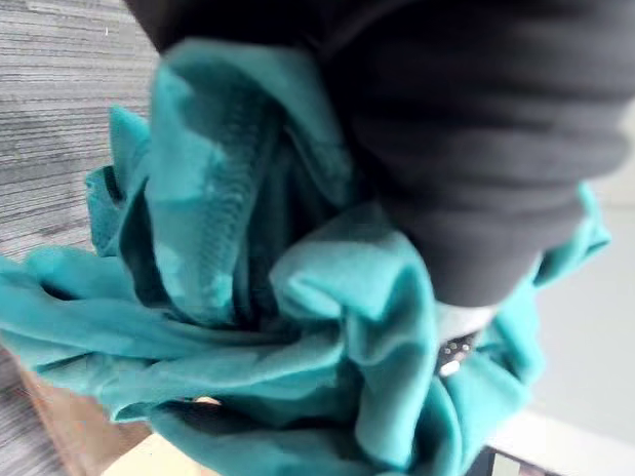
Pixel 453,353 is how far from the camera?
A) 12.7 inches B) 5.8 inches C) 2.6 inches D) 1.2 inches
C)
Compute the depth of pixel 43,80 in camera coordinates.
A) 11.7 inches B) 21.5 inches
B)
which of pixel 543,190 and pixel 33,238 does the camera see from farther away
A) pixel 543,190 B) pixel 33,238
B)
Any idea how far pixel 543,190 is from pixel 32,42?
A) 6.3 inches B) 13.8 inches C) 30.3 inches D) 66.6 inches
C)
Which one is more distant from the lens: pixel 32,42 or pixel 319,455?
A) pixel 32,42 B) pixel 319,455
A)
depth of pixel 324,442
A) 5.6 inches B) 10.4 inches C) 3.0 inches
C)
